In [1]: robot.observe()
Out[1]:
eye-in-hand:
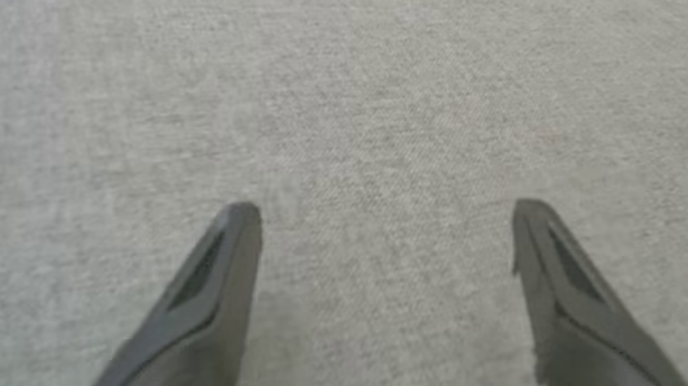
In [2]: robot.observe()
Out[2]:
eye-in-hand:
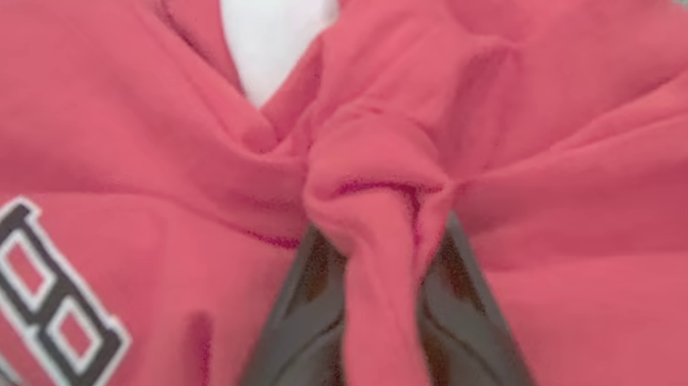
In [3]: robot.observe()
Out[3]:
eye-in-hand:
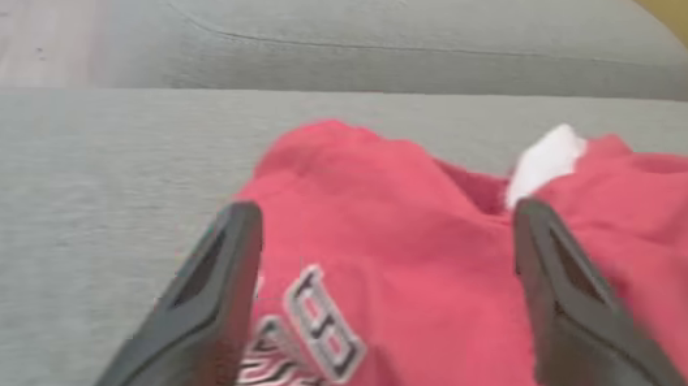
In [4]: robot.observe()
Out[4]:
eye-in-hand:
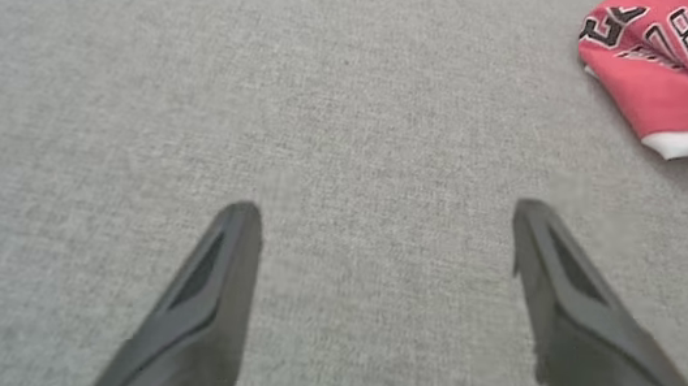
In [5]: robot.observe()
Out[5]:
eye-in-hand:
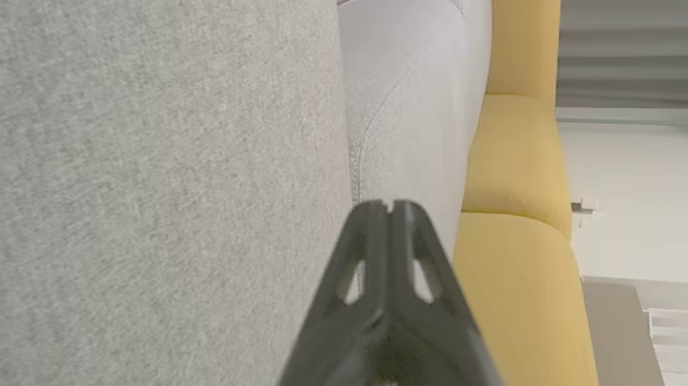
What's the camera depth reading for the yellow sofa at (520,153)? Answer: roughly 214 cm
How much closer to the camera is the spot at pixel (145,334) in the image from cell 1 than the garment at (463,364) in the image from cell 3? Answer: 5 cm
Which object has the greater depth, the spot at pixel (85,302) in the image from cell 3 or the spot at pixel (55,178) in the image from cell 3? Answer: the spot at pixel (55,178) in the image from cell 3
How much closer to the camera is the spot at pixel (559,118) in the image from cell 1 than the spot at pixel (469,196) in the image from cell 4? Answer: 3 cm
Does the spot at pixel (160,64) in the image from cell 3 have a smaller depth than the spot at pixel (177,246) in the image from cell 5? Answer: no
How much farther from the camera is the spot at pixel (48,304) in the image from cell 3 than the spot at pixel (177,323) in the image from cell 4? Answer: 10 cm
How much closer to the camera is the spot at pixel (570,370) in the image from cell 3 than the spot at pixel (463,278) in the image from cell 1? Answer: 4 cm
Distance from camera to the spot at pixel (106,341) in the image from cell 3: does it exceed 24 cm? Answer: no
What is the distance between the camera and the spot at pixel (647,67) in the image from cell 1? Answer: roughly 19 cm
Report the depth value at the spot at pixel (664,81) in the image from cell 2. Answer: roughly 10 cm
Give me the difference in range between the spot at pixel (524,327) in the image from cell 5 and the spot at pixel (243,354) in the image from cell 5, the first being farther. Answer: roughly 105 cm
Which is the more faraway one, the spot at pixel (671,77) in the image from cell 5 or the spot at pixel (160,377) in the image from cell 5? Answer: the spot at pixel (671,77) in the image from cell 5
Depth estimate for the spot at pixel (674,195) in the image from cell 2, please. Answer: roughly 10 cm
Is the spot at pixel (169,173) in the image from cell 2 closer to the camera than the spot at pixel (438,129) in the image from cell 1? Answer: yes
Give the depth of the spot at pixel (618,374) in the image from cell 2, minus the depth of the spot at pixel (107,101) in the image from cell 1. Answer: -6 cm
